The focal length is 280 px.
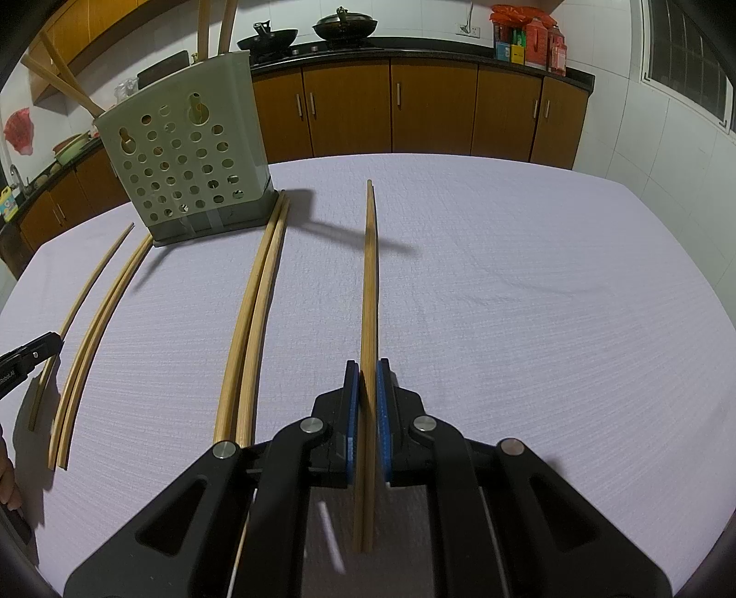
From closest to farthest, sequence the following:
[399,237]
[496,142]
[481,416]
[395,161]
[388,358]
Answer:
[481,416] → [388,358] → [399,237] → [395,161] → [496,142]

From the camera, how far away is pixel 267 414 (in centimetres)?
12.0

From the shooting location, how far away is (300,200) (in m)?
0.244

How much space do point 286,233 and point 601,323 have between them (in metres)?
0.241

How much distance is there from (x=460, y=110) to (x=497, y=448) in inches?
57.52

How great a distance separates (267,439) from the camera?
4.42 inches

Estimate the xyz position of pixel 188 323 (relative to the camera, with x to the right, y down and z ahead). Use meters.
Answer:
(-0.117, 0.016, 0.157)

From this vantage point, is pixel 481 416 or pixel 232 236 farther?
pixel 232 236

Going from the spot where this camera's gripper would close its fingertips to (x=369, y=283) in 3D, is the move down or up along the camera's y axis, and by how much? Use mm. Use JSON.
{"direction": "up", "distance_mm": 46}

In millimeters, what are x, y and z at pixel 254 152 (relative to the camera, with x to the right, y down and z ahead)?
(-87, -113, 185)

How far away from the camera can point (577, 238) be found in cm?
20.0

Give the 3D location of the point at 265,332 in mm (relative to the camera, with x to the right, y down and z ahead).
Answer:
(-58, 19, 152)

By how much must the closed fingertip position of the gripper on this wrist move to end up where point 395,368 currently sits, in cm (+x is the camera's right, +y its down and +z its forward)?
(1.2, -0.3, 0.4)

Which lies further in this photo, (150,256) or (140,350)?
(150,256)

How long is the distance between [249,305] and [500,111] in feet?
4.975

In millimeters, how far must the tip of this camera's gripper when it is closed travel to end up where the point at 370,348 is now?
16

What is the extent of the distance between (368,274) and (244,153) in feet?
0.422

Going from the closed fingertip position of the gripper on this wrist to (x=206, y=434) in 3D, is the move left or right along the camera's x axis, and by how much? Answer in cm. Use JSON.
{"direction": "left", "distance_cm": 8.1}

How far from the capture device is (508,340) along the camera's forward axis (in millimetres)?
140

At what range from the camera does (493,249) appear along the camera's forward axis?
0.619ft

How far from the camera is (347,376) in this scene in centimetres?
10.7

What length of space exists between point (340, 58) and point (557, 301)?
1.275 m

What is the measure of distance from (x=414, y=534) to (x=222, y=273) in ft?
0.646

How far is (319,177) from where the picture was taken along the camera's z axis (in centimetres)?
27.4

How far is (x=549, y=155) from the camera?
4.151 feet

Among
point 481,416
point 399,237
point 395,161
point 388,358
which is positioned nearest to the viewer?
point 481,416

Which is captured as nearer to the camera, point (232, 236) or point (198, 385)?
point (198, 385)
